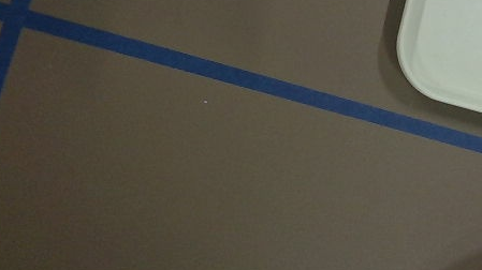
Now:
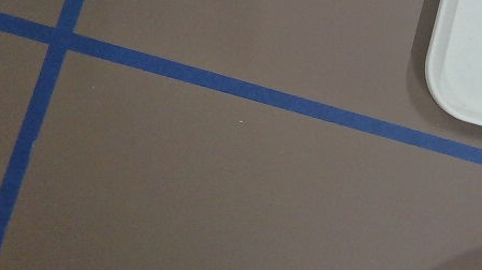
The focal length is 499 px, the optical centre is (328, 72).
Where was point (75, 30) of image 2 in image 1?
[30, 7]
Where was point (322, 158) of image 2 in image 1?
[291, 139]
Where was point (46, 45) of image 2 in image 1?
[1, 22]
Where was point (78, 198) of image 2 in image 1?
[34, 182]
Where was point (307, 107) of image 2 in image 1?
[275, 87]
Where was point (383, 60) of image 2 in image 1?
[354, 38]
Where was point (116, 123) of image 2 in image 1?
[74, 104]
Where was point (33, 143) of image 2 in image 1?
out of view
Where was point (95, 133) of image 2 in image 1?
[51, 114]
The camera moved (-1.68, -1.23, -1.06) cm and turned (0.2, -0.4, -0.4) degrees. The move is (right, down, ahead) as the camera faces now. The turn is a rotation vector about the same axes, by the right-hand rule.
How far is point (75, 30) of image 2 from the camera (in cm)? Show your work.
Same point in image 1: (30, 7)
Lens distortion: small
Corrected for the turn = (30, 7) rotated by (-0.2, 0.4, 0.4) degrees = (35, 7)
Disparity in x = 35 - 75 = -40 px
Pixels from centre = 35 - 328 = -293 px
Depth = (focal length * move right - pixels from centre * move ahead) / disparity = (499 * (-1.68) - (-293) * (-1.06)) / (-40) = (-838.32 - 310.58) / (-40) = -1148.9 / (-40) = 28.7 cm
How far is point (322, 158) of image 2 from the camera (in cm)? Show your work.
Same point in image 1: (291, 139)
Lens distortion: small
Corrected for the turn = (291, 139) rotated by (-0.2, 0.4, 0.4) degrees = (294, 140)
Disparity in x = 294 - 322 = -28 px
Pixels from centre = 294 - 328 = -34 px
Depth = (focal length * move right - pixels from centre * move ahead) / disparity = (499 * (-1.68) - (-34) * (-1.06)) / (-28) = (-838.32 - 36.04) / (-28) = -874.36 / (-28) = 31.2 cm
